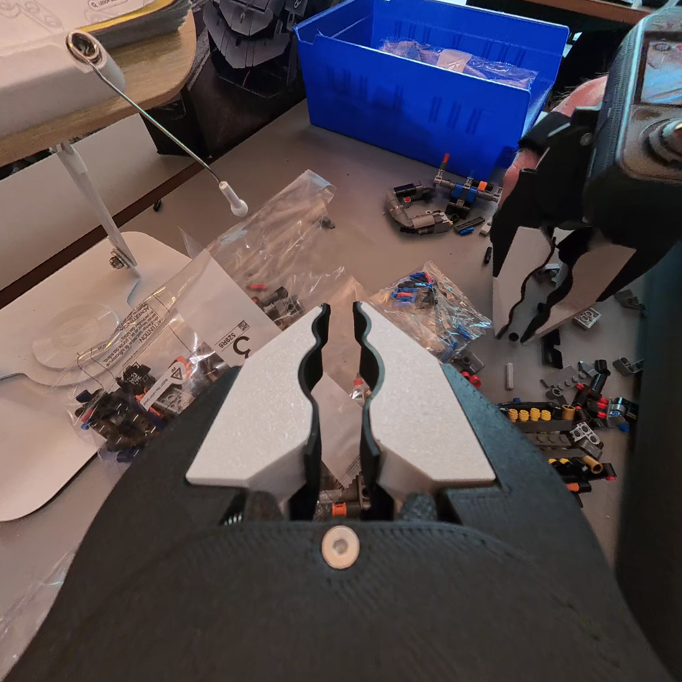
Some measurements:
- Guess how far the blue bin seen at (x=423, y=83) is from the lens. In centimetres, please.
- 32.1 centimetres
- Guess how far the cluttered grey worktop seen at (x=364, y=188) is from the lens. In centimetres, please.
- 37.0 centimetres
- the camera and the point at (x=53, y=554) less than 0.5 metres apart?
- yes
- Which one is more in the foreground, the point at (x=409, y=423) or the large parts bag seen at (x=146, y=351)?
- the point at (x=409, y=423)
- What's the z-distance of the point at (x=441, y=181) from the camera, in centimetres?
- 34.0 centimetres
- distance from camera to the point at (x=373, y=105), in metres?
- 0.369 metres
